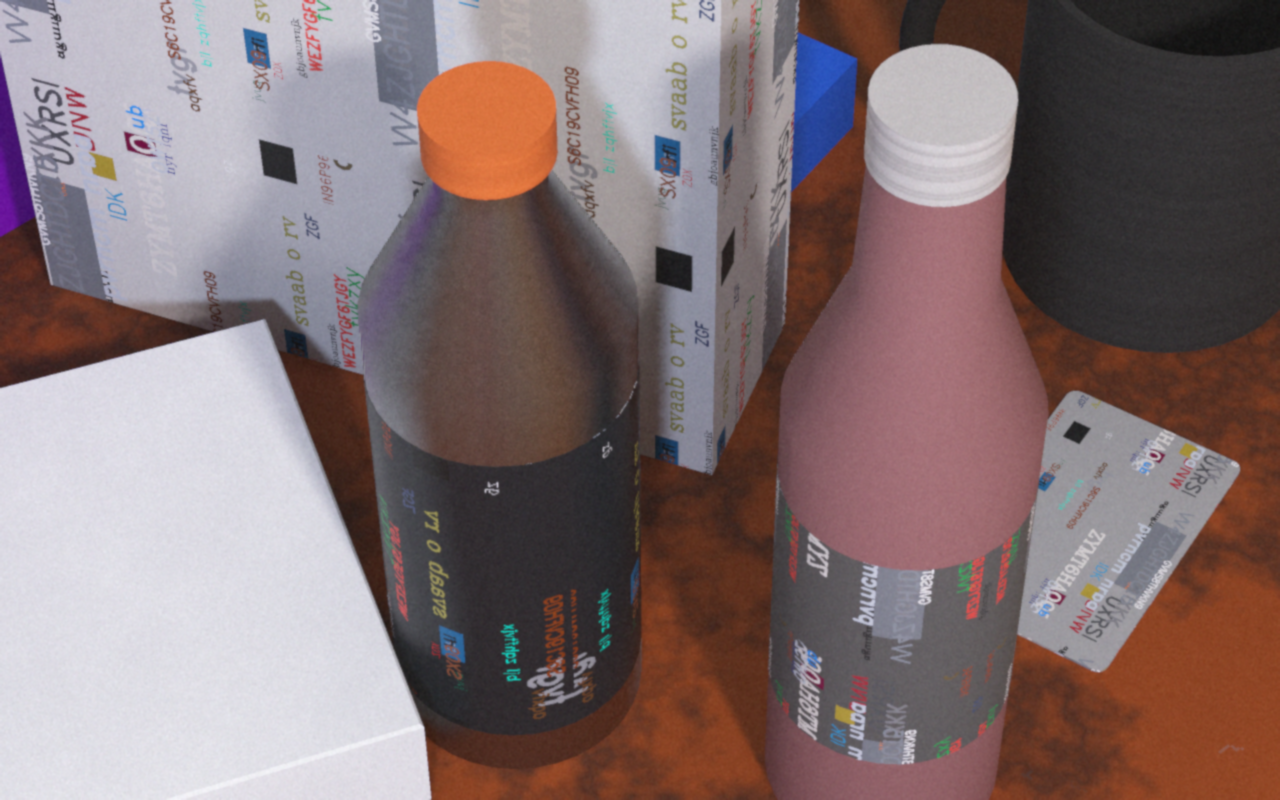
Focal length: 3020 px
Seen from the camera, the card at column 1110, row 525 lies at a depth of 830 mm.
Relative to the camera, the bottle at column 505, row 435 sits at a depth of 681 mm.
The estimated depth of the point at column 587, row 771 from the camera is 777 mm.
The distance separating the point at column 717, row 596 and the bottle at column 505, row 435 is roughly 151 mm.
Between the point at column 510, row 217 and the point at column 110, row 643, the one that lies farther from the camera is the point at column 110, row 643.
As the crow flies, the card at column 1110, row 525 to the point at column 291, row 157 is 245 mm.
